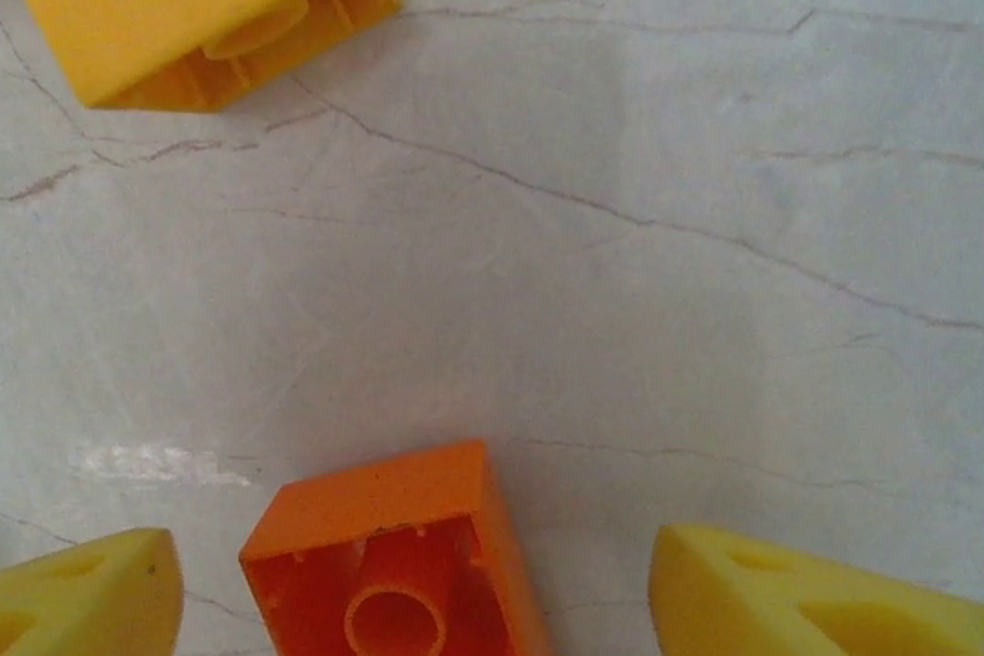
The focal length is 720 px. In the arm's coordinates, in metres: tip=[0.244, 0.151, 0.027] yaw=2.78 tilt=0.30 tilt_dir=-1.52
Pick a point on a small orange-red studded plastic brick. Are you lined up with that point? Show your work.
Small orange-red studded plastic brick: pixel (401, 602)
Where the gripper would land: (413, 564)
Gap right in the picture ≈ -0.002 m
Gap up in the picture ≈ -0.008 m
Picture right, in the arm's axes = (cos(yaw), sin(yaw)) = (cos(2.78), sin(2.78)) = (-0.935, 0.354)
Picture up, in the arm's axes = (-sin(yaw), cos(yaw)) = (-0.354, -0.935)
Move = gap right * picture right + gap up * picture up = -0.002 * (-0.935, 0.354) + (-0.008) * (-0.354, -0.935) = (0.005, 0.007) m
Target = tip + move = (0.244, 0.151) + (0.005, 0.007) = (0.249, 0.158) m
Distance to move = sqrt(0.005^2 + 0.007^2) = 0.009 m
Lined up (within 0.02 m)? 0.009 < 0.02, so yes
